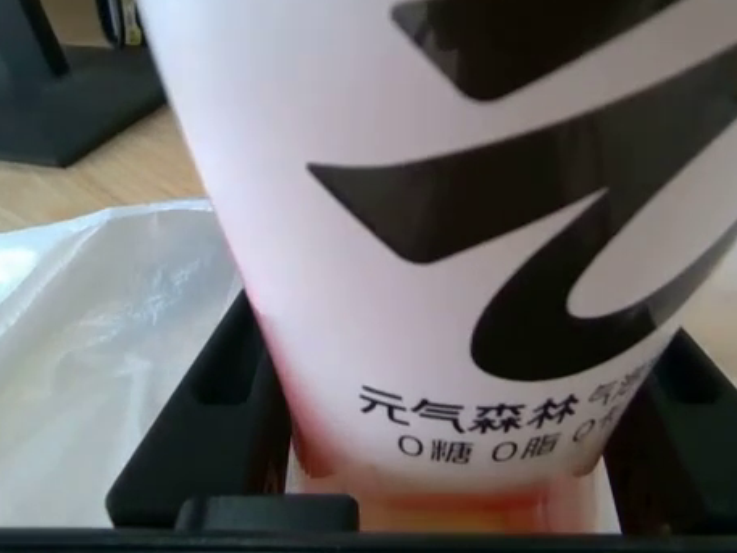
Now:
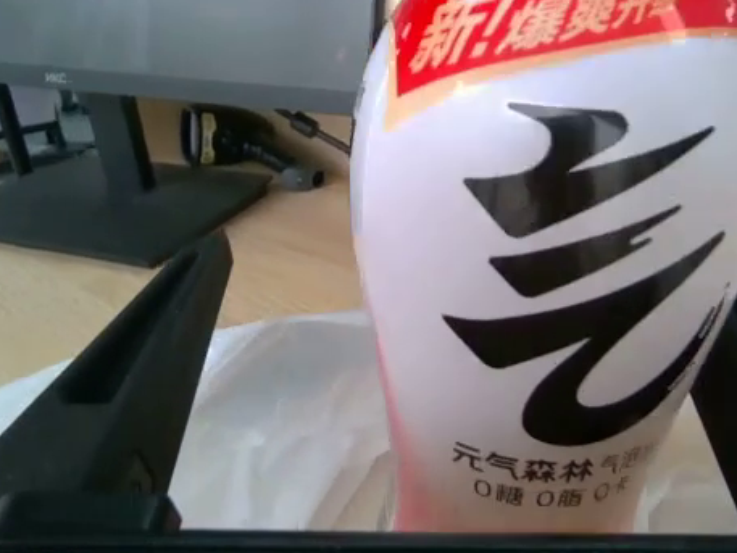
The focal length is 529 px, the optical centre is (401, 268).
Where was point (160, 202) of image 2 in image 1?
[73, 90]
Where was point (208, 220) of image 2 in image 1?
[131, 109]
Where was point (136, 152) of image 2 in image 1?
[36, 31]
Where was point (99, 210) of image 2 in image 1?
[0, 103]
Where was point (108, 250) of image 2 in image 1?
[11, 148]
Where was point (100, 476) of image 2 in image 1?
on the gripper
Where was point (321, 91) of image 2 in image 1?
out of view
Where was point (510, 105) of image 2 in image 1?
out of view
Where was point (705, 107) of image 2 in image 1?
out of view
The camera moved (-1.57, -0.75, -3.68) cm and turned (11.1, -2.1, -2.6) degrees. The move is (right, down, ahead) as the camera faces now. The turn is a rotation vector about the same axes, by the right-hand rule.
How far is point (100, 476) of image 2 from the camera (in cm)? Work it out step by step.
Match in image 1: it moves with the camera, so can't triangulate
Depth ≈ 6.6 cm
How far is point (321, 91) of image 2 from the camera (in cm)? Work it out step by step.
Match in image 1: out of view, so can't triangulate
Depth ≈ 33.9 cm
